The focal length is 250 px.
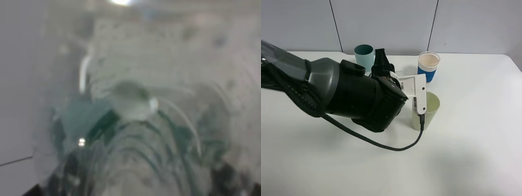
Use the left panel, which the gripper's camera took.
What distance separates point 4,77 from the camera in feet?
1.407

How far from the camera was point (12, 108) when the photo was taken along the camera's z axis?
45.1 centimetres

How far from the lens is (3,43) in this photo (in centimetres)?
41.0

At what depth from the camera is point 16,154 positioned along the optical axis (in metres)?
0.474

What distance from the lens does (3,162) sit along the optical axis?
48.2 centimetres

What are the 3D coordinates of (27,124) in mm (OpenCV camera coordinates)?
(-192, 45, 453)

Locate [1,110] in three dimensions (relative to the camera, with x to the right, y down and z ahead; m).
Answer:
(-0.237, 0.020, 0.450)

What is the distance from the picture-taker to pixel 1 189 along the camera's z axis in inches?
19.91

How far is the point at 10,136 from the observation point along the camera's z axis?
467 millimetres

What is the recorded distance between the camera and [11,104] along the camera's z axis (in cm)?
44.9

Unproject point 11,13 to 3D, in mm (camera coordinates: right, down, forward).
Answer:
(-195, -139, 401)

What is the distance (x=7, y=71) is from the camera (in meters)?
0.425
